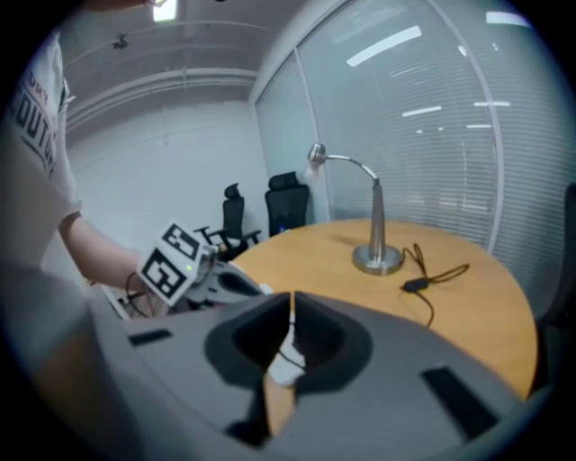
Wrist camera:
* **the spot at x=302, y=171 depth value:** 128 centimeters.
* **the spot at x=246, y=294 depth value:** 20 centimeters.
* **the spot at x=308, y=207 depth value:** 139 centimeters.
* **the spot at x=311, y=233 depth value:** 72 centimeters.
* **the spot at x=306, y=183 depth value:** 129 centimeters.
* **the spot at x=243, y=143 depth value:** 183 centimeters.
